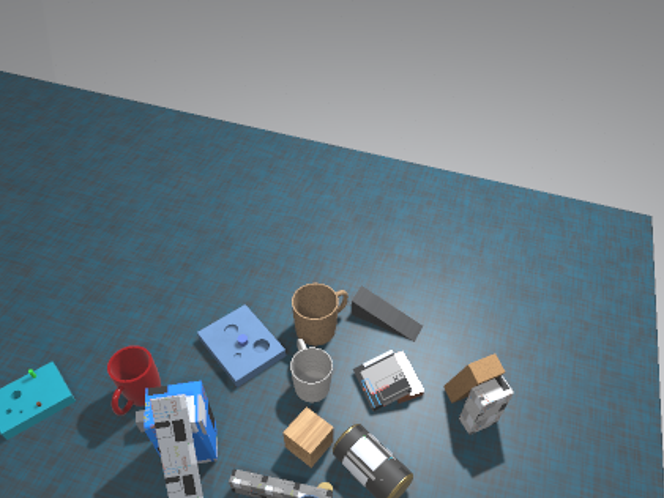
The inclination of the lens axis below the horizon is 47 degrees.
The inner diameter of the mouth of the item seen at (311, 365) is 6.8 centimetres.
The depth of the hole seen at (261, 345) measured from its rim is 1.6 centimetres.
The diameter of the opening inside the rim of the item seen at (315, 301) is 8.0 centimetres.
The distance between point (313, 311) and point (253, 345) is 14.0 centimetres.
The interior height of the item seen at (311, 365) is 6.9 centimetres.
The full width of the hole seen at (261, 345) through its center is 3.1 centimetres.
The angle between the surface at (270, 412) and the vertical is 90 degrees.
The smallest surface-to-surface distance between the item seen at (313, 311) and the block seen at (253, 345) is 4.1 centimetres.
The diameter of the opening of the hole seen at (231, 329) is 2.6 centimetres.
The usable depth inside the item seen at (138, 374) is 8.8 centimetres.
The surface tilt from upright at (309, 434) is 90 degrees.
